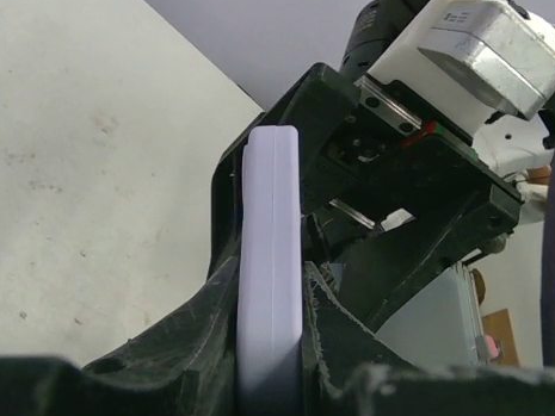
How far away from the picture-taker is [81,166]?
0.500 meters

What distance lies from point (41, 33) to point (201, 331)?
54.8 centimetres

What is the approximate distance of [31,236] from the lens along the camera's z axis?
0.428m

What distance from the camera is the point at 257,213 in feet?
0.364

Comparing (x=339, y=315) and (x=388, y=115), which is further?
(x=388, y=115)

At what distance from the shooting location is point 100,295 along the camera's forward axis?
1.468 ft

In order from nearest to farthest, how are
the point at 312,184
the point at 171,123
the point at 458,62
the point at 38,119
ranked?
the point at 458,62
the point at 312,184
the point at 38,119
the point at 171,123

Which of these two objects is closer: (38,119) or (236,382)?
(236,382)

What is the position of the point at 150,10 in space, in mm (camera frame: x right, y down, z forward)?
(-172, -271, 711)

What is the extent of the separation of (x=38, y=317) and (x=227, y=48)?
20.57 inches

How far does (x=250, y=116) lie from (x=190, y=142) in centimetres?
15.8

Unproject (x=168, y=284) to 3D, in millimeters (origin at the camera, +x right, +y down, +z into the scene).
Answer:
(-105, 74, 506)

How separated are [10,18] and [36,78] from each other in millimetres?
71

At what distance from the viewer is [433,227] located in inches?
9.74

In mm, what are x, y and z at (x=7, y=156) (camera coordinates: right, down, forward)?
(-231, -44, 447)

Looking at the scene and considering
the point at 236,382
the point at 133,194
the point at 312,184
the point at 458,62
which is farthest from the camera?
the point at 133,194

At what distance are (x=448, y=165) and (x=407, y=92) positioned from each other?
0.039 metres

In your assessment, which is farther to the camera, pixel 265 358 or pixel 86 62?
pixel 86 62

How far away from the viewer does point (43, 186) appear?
459 millimetres

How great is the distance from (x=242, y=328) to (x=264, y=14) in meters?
0.725

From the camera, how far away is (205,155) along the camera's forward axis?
647mm

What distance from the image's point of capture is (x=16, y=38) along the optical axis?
0.516 metres

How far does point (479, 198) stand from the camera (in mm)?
234
